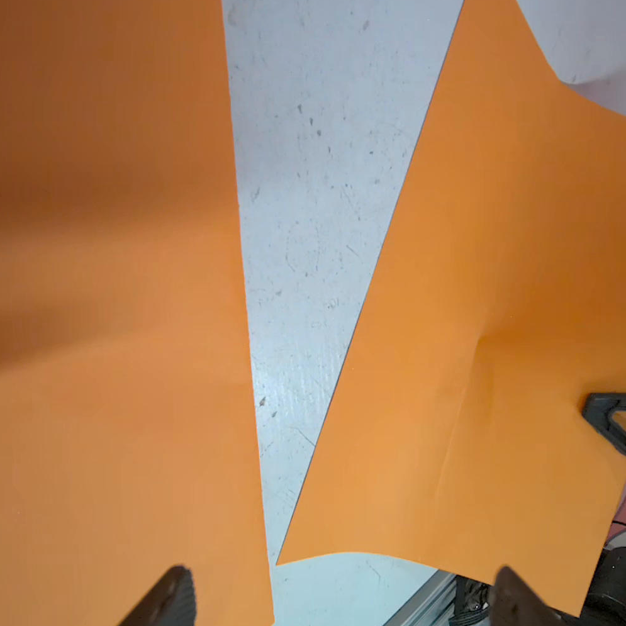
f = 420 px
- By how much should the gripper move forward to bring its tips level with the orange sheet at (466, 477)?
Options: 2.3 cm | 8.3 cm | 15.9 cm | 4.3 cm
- 15.9 cm
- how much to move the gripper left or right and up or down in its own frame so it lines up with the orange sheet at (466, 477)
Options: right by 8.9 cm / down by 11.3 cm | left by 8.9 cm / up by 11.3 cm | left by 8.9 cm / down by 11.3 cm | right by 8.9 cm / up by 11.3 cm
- right by 8.9 cm / down by 11.3 cm
